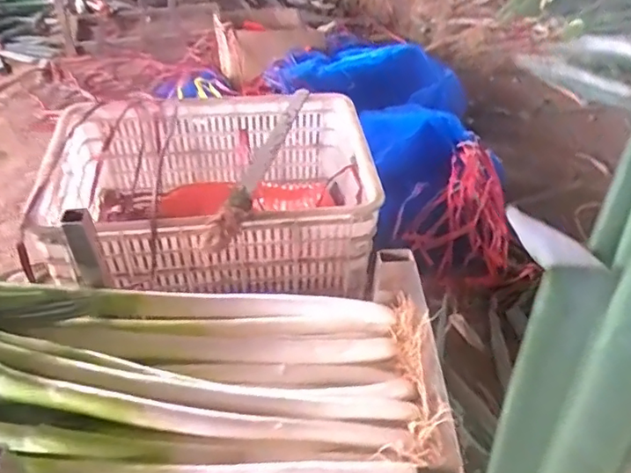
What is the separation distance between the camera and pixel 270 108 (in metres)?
1.03

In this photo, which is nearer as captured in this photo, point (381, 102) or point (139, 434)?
point (139, 434)

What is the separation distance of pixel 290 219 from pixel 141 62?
83.1 centimetres

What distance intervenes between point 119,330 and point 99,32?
1.11m

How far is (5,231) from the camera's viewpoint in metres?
1.09

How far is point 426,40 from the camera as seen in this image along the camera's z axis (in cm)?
193.9

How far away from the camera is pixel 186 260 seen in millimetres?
867

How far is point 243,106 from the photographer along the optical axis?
1.03 meters

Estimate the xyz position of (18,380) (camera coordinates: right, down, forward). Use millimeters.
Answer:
(-257, 124, 511)

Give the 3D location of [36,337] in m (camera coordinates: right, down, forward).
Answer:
(-0.276, 0.100, 0.584)

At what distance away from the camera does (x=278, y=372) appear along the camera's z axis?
2.149 feet

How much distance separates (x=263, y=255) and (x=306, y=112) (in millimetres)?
316

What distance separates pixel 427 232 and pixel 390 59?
574 mm

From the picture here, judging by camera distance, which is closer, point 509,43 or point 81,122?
point 81,122

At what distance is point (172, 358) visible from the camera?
2.069 ft

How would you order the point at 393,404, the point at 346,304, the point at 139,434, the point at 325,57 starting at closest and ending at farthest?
the point at 139,434 → the point at 393,404 → the point at 346,304 → the point at 325,57

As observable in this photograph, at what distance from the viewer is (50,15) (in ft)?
4.63

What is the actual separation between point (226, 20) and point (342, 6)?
2.666 feet

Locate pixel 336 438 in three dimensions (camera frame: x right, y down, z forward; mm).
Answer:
(21, 201, 587)

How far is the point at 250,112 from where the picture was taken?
40.86 inches

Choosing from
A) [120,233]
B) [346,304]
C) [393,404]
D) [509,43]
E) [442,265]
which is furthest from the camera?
[509,43]

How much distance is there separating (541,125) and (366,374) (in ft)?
3.86

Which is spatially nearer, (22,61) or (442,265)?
(442,265)
